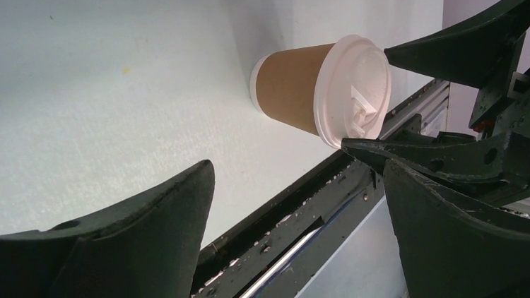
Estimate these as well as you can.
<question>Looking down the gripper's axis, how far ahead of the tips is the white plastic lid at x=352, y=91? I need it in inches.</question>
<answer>Approx. 3.2 in.</answer>
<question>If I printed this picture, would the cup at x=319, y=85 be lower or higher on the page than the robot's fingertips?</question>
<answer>The cup at x=319, y=85 is higher in the picture.</answer>
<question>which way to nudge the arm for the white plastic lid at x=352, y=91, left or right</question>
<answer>Right, I think.</answer>
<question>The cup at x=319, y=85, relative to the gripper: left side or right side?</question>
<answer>Right, as far as I can tell.</answer>
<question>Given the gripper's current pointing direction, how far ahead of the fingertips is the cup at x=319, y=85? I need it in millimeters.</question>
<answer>About 75 mm.</answer>
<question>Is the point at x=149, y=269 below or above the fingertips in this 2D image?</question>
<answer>The point at x=149, y=269 appears below the fingertips in the 2D image.</answer>
